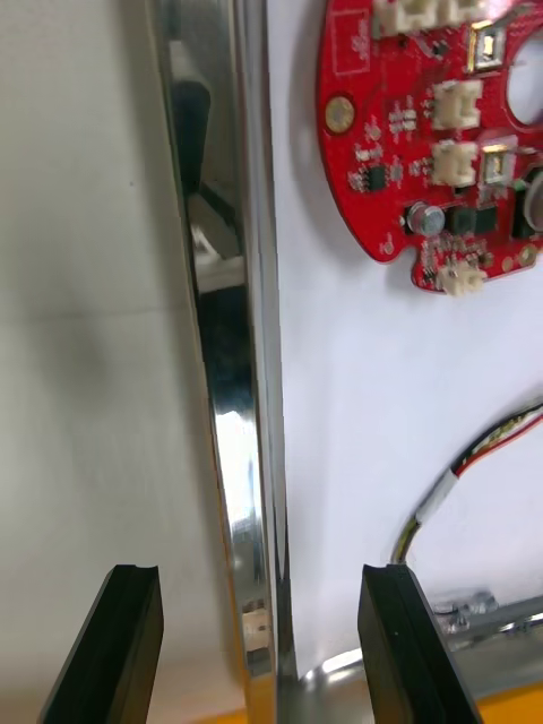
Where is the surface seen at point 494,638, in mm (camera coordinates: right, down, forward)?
(118, 140, 223)

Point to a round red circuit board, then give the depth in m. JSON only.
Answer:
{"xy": [441, 136], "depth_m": 0.100}

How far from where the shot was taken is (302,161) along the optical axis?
105 mm

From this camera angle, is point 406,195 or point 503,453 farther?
point 503,453

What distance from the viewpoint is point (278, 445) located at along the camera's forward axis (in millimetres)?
141

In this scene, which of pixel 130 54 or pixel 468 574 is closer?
pixel 130 54

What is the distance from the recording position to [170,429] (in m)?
0.133

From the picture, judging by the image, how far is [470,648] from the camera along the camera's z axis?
0.727 feet

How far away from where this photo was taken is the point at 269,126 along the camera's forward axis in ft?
0.321

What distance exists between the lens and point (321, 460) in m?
0.151

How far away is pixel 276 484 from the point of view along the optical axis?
0.146 metres

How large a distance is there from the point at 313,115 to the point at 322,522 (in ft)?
0.436

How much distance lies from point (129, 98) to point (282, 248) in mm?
47

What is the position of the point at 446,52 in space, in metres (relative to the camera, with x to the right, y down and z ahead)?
(0.039, -0.065, 0.092)

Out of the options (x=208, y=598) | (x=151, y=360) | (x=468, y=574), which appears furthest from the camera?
(x=468, y=574)

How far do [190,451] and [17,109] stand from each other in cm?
9.7

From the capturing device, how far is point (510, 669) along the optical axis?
8.75 inches

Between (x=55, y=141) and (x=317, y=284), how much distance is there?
0.069 meters
